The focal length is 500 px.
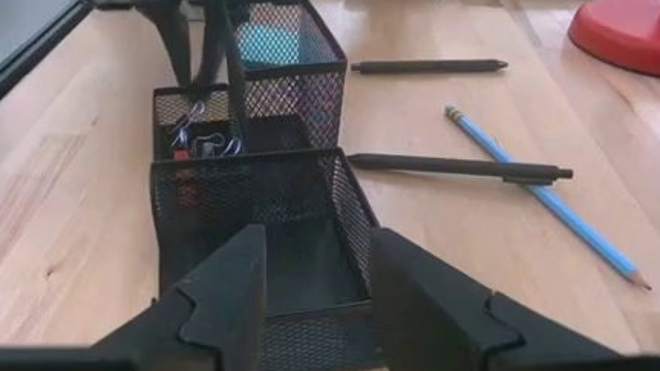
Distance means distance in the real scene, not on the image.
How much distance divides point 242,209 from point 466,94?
24.3cm

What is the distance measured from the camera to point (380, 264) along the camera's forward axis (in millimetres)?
100

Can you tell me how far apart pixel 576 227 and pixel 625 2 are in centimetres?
36.4

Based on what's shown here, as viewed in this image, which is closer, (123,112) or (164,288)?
(164,288)

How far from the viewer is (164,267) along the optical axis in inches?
10.33

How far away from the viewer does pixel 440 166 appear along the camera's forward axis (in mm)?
341

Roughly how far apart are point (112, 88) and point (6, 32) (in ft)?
8.090

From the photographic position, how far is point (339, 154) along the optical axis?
276 mm

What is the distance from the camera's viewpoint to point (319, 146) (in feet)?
0.945

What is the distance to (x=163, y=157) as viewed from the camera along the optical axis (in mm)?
322

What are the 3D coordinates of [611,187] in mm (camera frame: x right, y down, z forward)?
(184, 1, 352)

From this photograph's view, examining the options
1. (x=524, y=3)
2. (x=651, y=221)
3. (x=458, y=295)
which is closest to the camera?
(x=458, y=295)

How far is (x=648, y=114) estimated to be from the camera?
1.416 feet

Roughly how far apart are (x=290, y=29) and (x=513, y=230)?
0.622 ft

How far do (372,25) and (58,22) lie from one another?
334mm

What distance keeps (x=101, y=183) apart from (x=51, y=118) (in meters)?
0.098

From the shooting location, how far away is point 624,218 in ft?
1.079

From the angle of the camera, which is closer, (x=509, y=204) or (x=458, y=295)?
(x=458, y=295)

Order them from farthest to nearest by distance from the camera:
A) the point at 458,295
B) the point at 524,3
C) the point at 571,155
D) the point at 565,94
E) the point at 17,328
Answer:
the point at 524,3 → the point at 565,94 → the point at 571,155 → the point at 17,328 → the point at 458,295

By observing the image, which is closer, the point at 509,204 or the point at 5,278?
the point at 5,278

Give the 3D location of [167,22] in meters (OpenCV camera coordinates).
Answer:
(-0.117, -0.117, 0.349)

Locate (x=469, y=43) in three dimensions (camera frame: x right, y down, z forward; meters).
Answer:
(0.137, -0.142, 0.518)

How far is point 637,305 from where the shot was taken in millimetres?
275
